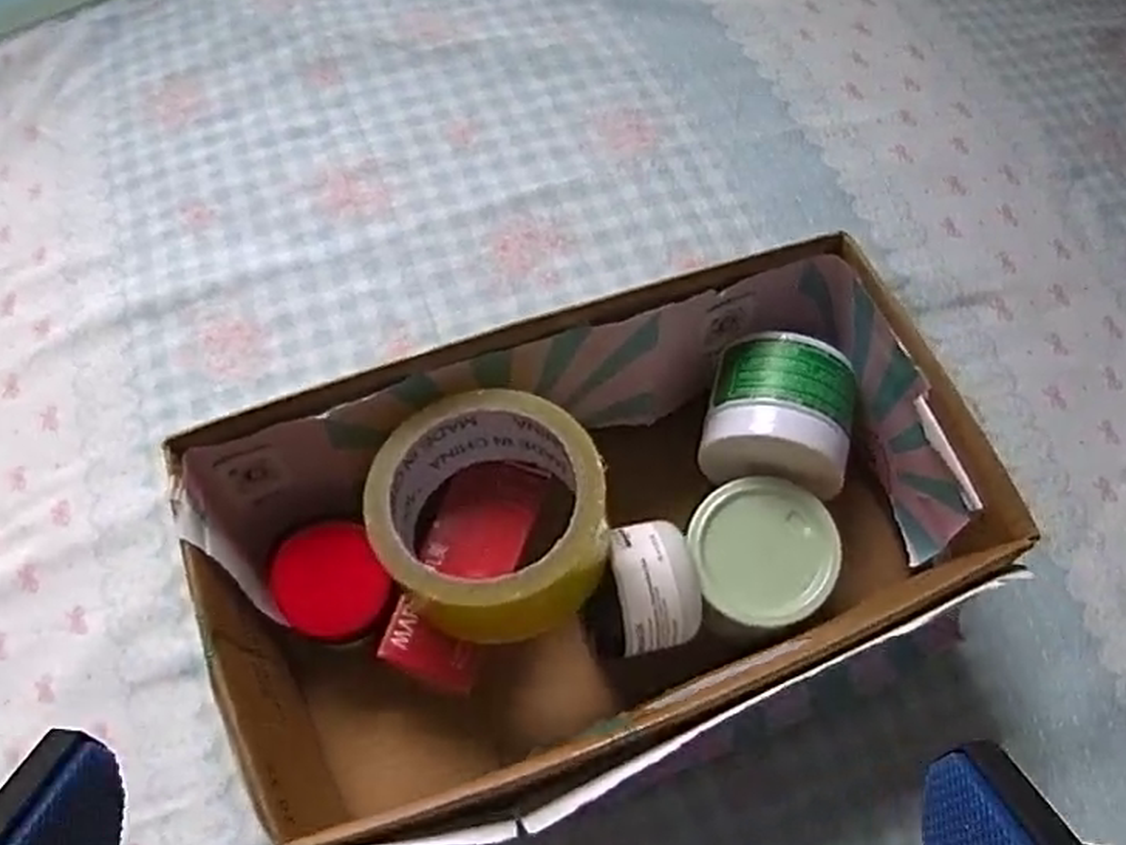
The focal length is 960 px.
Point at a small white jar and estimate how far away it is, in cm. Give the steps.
Location: (778, 415)
Edges: (770, 475), (791, 333)
Size in the image = sqrt((791 - 770)^2 + (475 - 333)^2) = 144 px
Actual size ≈ 6.5 cm
Distance from the camera = focal length * actual size / size in the image = 960 * 6.5 / 144 = 43.3 cm
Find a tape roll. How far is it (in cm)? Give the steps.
Location: (469, 429)
Edges: (365, 523), (603, 510)
Size in the image = sqrt((603 - 365)^2 + (523 - 510)^2) = 238 px
Actual size ≈ 9.2 cm
Distance from the camera = focal length * actual size / size in the image = 960 * 9.2 / 238 = 37.1 cm
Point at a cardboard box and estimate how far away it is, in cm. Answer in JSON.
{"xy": [350, 757], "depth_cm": 40.0}
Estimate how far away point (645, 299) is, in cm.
39.2
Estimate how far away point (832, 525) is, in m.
0.403
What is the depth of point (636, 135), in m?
0.552
